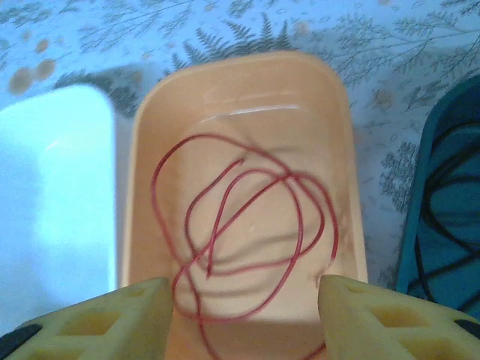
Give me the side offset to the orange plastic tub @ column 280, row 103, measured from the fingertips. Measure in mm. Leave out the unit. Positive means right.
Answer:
35
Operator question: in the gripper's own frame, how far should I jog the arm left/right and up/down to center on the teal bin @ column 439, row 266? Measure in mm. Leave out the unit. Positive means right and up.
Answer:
144, -75
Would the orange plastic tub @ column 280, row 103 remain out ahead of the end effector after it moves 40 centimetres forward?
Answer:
No
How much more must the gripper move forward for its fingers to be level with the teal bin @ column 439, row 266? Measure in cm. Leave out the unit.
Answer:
9.5
